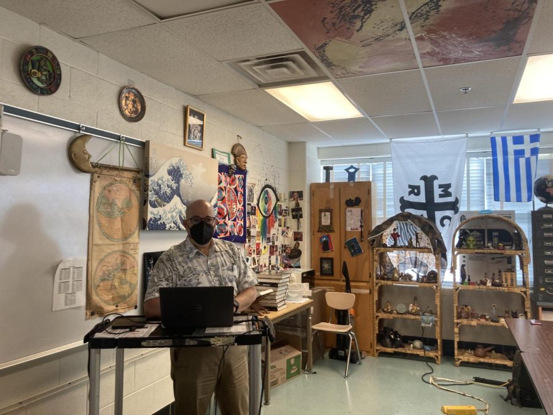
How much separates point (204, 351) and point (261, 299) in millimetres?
1560

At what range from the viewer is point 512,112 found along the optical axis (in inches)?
163

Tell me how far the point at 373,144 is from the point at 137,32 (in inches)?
160

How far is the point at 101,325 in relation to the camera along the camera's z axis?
6.59ft

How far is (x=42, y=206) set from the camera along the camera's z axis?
92.7 inches

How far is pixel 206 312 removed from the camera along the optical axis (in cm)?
198

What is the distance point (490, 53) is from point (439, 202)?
8.64 ft

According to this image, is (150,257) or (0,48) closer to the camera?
(0,48)

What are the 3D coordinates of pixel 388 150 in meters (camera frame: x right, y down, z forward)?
(1.54, -0.79, 5.75)

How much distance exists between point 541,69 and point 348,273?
3039mm

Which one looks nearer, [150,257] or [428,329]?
[150,257]

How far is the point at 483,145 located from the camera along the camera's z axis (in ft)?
17.3

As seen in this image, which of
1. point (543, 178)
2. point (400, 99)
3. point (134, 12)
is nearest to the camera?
point (134, 12)

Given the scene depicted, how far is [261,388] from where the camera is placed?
2086 mm

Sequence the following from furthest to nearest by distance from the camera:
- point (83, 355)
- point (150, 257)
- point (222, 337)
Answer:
point (150, 257)
point (83, 355)
point (222, 337)

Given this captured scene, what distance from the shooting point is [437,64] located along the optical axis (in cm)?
290

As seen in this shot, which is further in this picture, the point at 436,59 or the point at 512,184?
the point at 512,184

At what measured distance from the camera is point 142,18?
2.26 meters

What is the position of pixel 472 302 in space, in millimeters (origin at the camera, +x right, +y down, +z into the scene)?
(2419, 1166, 5121)

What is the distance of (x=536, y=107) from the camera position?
155 inches

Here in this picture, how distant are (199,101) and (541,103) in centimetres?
314

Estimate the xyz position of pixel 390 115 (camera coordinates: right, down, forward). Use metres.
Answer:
(1.18, -0.94, 4.29)

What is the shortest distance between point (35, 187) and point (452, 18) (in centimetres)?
247
